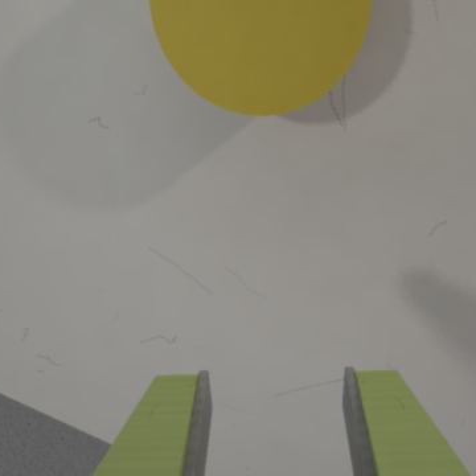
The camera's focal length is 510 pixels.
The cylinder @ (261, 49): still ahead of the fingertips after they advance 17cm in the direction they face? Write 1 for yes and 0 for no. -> 0
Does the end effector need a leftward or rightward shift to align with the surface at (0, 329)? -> Left for the surface at (0, 329).
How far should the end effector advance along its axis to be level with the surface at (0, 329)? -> About 0.101m along the axis.
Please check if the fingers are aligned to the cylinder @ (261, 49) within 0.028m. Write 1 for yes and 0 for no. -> 0
